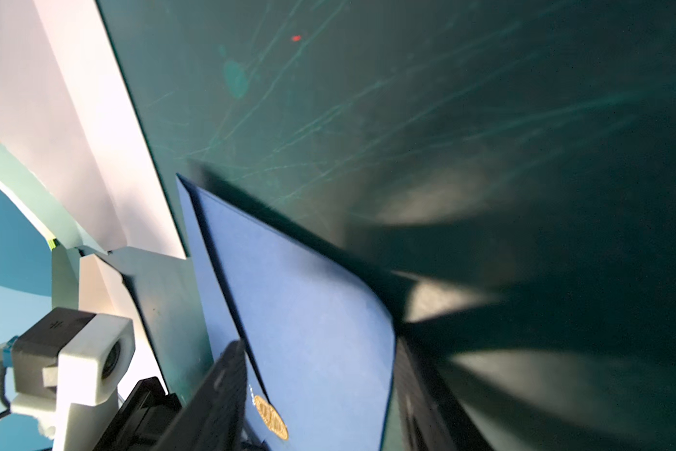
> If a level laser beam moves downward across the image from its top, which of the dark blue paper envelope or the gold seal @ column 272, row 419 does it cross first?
the dark blue paper envelope
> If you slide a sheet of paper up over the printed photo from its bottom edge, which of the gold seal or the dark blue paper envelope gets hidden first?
the gold seal
